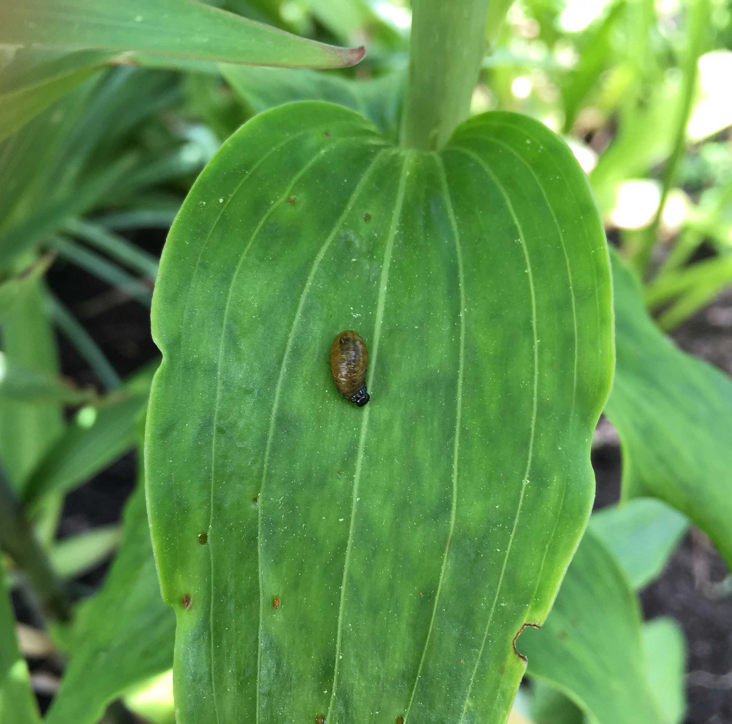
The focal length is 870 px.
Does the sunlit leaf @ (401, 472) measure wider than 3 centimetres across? yes
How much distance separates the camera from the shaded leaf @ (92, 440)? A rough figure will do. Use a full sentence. In camera coordinates, the shaded leaf @ (92, 440) has a depth of 14 centimetres.
